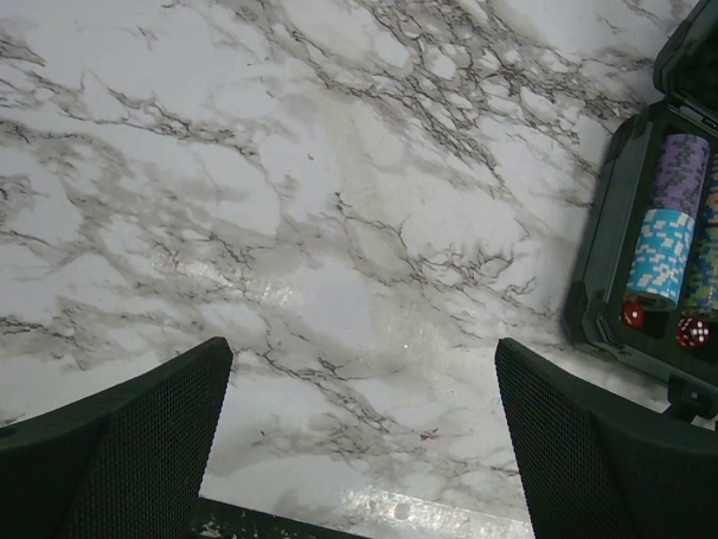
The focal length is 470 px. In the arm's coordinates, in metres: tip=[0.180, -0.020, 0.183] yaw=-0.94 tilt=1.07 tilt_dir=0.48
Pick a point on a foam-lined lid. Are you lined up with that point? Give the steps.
Foam-lined lid: pixel (706, 64)
Where the gripper would land if lowered straight down: (303, 360)
Gap right in the picture ≈ 0.307 m
Gap up in the picture ≈ 0.235 m
Picture right, in the arm's axes = (cos(yaw), sin(yaw)) = (cos(-0.94), sin(-0.94)) = (0.590, -0.808)
Picture up, in the arm's axes = (-sin(yaw), cos(yaw)) = (0.808, 0.590)
Move = gap right · picture right + gap up · picture up = 0.307 · (0.590, -0.808) + 0.235 · (0.808, 0.590) = (0.371, -0.109) m
New position = tip + move = (0.180, -0.020) + (0.371, -0.109) = (0.551, -0.129) m
Distance to move = √(0.371² + (-0.109)²) = 0.387 m
Lined up (within 0.02 m)? 0.387 ≥ 0.02, so no
